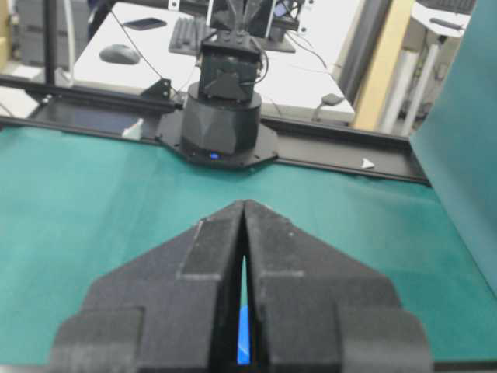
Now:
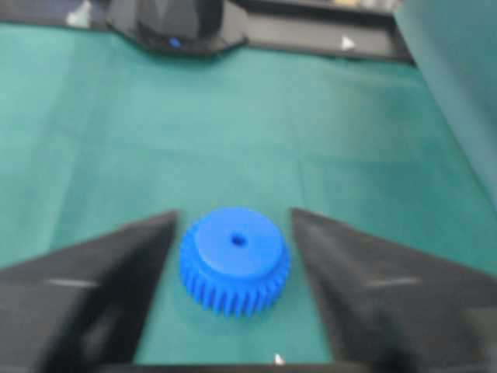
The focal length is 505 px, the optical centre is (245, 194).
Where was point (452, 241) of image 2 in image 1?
[467, 346]
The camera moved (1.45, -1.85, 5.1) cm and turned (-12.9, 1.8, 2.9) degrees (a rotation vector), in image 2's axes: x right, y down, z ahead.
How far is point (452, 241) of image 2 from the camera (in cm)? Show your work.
Match in image 1: (467, 346)
Lens distortion: small
Corrected for the turn = (467, 346) rotated by (12.9, -1.8, -2.9) degrees = (445, 217)
Disparity in y = 217 − 241 = -24 px
Pixels from centre = 217 − 194 = 23 px
Depth = (focal length × move down − pixels from centre × move ahead) ÷ disparity = (505 × (-1.85) − 23 × 5.1) ÷ (-24) = (-934.25 − 117.3) ÷ (-24) = -1051.55 ÷ (-24) = 43.8 cm
